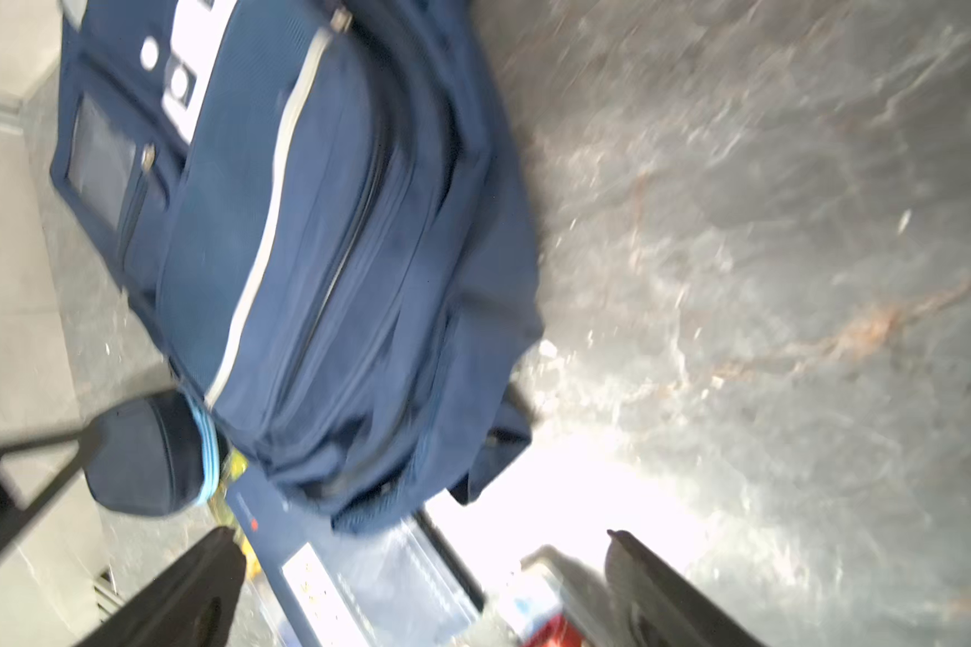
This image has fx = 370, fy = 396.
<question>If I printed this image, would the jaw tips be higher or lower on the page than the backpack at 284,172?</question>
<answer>lower</answer>
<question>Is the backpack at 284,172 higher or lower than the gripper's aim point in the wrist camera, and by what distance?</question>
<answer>up by 2.8 in</answer>
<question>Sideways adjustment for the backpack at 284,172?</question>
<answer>left by 2.9 in</answer>
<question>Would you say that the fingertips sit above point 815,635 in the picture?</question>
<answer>yes</answer>
